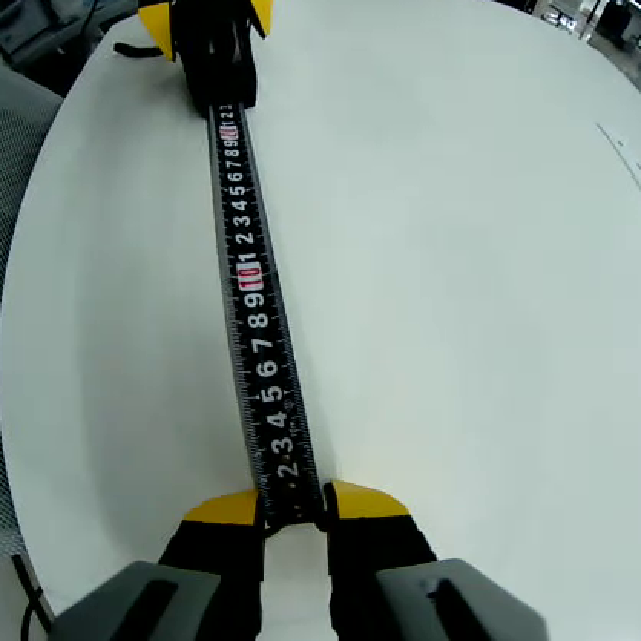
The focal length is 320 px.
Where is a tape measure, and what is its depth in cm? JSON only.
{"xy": [266, 373], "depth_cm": 12.3}
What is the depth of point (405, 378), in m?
0.133
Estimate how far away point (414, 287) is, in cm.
14.2
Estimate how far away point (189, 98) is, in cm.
18.4
